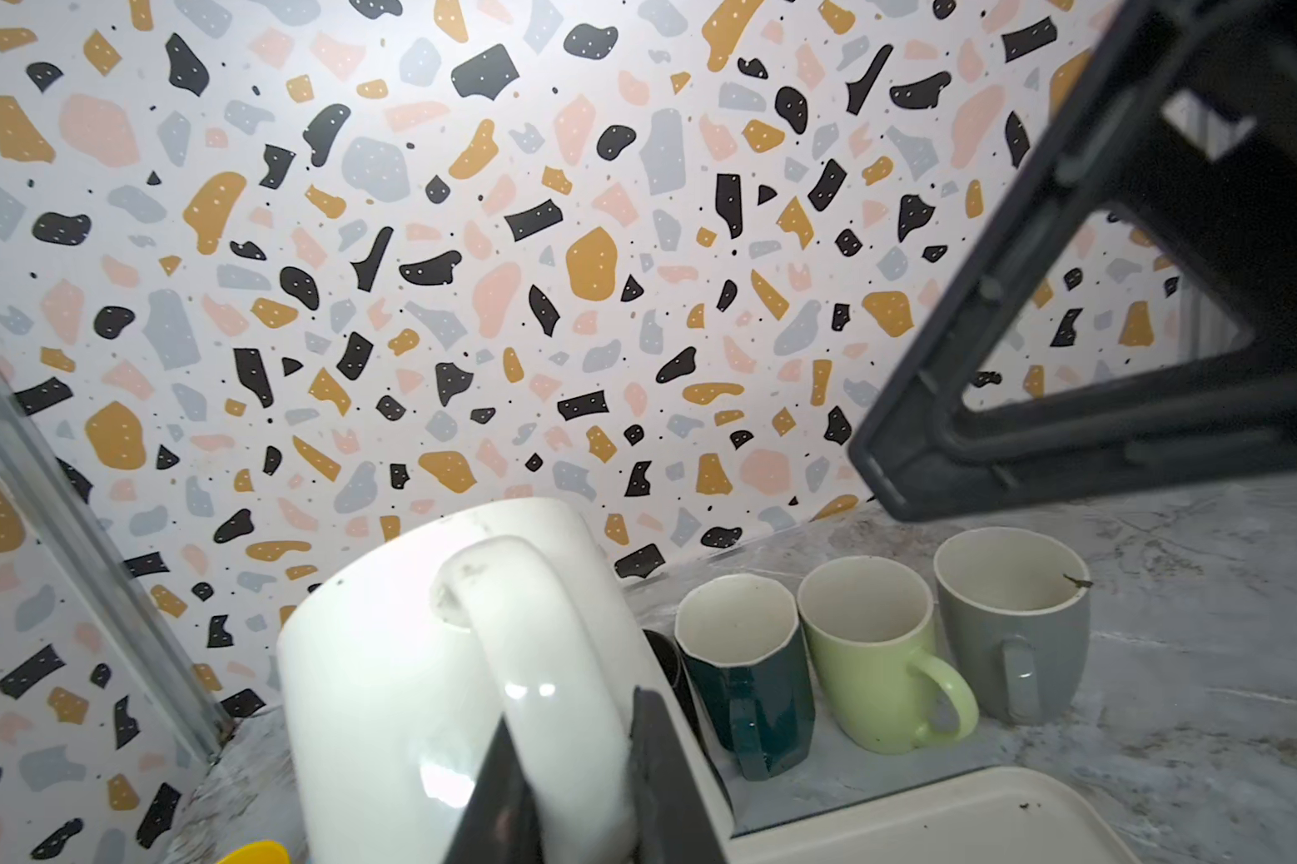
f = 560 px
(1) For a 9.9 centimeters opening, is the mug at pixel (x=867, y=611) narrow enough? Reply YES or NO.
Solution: YES.
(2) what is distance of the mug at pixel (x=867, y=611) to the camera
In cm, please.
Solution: 41 centimeters.
